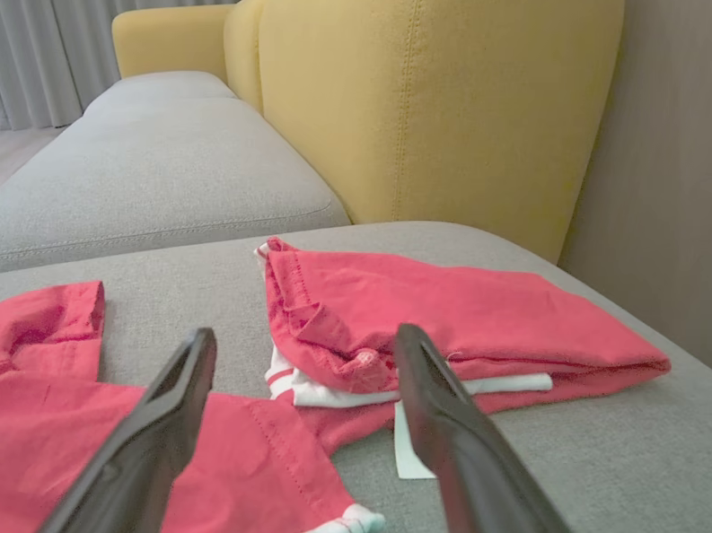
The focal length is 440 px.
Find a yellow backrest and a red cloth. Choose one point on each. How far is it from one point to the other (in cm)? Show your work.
Yellow backrest: at (439, 46), depth ≈ 47.6 cm
Red cloth: at (507, 326), depth ≈ 24.2 cm
Difference across the image ≈ 29.6 cm
Depth difference = 47.6 − 24.2 = 23.4 cm
Total distance = √(difference across the image² + depth difference²) = √(29.6² + 23.4²) = 37.7 cm
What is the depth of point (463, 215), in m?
0.584
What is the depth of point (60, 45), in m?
2.924
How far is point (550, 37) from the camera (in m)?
0.486
